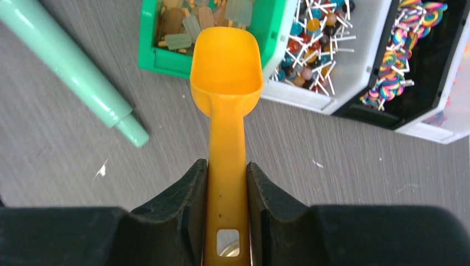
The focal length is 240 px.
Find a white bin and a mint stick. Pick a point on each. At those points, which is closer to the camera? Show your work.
White bin: pixel (302, 100), depth ≈ 29.2 cm
Mint stick: pixel (72, 66), depth ≈ 22.2 cm
Compare the depths: 22.2 < 29.2
Closer to the camera: mint stick
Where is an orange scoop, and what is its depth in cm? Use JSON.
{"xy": [226, 61], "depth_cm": 20.5}
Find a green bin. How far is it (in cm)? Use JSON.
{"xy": [166, 65], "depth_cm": 24.2}
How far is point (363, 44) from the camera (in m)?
0.268
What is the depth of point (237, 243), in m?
0.113
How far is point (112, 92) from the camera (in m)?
0.241
